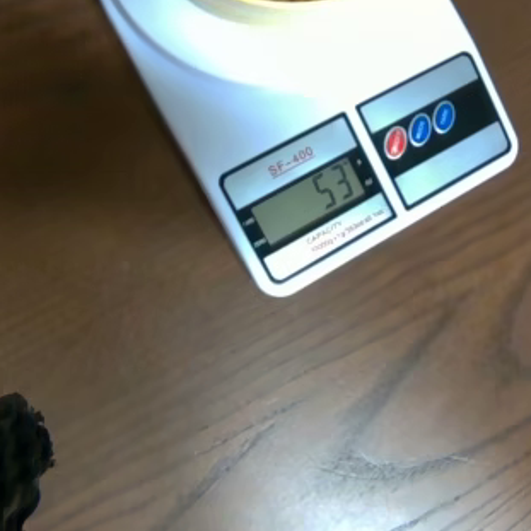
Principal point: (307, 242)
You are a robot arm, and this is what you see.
In the camera's frame, with x forward, y left, z up, what is the (x, y, z) position of the display in centimeters?

(25.5, -0.9, 2.4)

